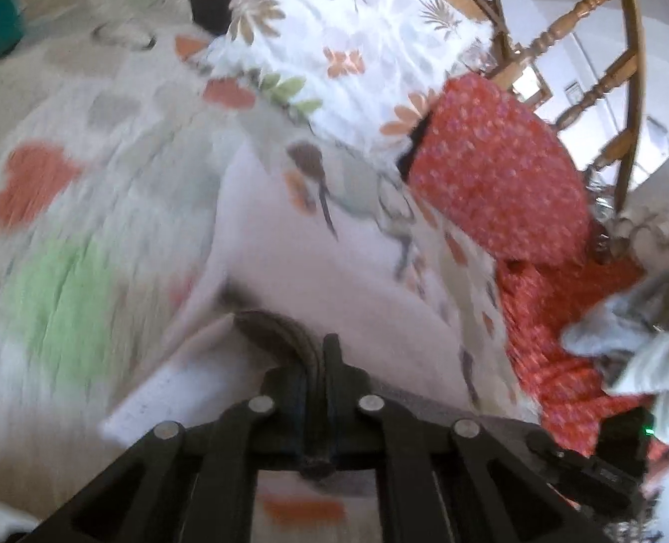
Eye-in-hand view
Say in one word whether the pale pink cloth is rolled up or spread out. Spread
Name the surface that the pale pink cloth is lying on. A bed with a patterned cover
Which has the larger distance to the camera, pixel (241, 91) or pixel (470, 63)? pixel (470, 63)
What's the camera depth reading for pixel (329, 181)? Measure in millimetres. 442
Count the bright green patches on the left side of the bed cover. There is one bright green patch on the left side of the bed cover.
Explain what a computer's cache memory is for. Cache memory keeps frequently used data close to the processor so it can be reached quickly.
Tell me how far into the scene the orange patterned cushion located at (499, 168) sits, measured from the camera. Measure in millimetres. 634
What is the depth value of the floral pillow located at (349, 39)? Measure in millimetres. 403
